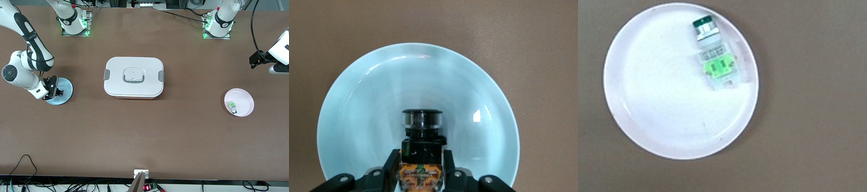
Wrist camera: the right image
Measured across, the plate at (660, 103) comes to 19 cm.
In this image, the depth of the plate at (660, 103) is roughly 59 cm.
